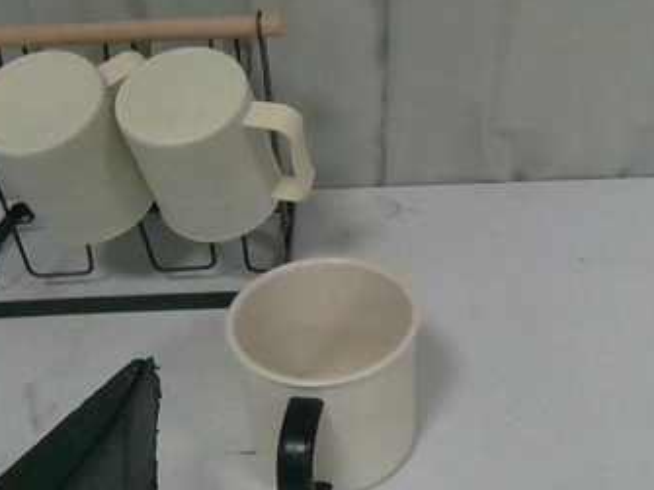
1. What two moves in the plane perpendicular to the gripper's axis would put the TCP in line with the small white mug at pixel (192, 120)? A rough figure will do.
Left 11 cm, down 11 cm.
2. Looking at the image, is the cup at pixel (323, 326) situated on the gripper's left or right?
Left.
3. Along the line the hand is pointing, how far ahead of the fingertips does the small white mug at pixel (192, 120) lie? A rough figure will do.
30 cm.
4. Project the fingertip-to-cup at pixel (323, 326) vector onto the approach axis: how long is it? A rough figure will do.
27 cm.
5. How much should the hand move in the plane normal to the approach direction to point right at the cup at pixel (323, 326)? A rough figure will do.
Left 4 cm, down 22 cm.
